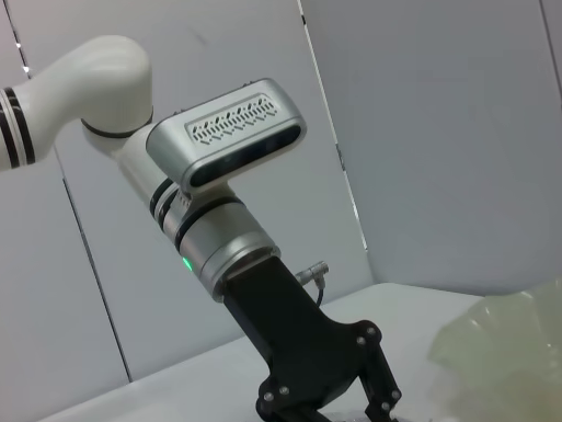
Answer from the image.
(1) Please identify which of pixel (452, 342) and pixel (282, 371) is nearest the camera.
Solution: It looks like pixel (282, 371) is nearer.
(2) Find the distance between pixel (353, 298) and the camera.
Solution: Roughly 100.4 cm.
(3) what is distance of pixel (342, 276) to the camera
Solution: Somewhere near 102.4 cm.
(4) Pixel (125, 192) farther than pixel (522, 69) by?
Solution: Around 19.4 cm, I think.
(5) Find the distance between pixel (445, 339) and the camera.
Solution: Close to 58.9 cm.
